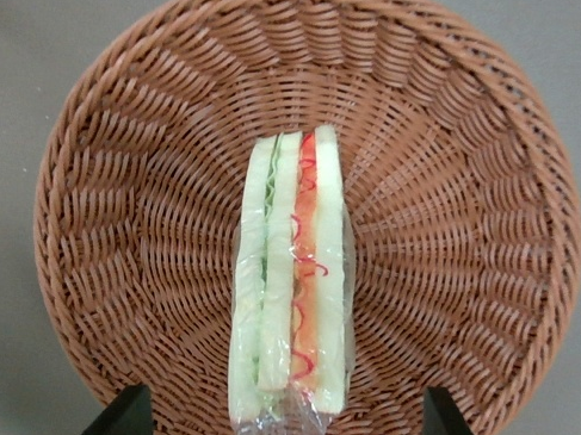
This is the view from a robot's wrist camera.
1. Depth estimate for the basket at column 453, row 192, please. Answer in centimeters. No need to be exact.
Somewhere near 27 centimeters.
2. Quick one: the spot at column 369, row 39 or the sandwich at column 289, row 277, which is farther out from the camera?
That would be the spot at column 369, row 39.
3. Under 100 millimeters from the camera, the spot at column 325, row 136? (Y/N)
N
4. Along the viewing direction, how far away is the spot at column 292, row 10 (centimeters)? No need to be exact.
That's 23 centimeters.
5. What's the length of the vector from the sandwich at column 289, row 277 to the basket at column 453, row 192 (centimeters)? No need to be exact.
My estimate is 12 centimeters.
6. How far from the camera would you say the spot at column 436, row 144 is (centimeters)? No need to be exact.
The camera is 26 centimeters from the spot at column 436, row 144.
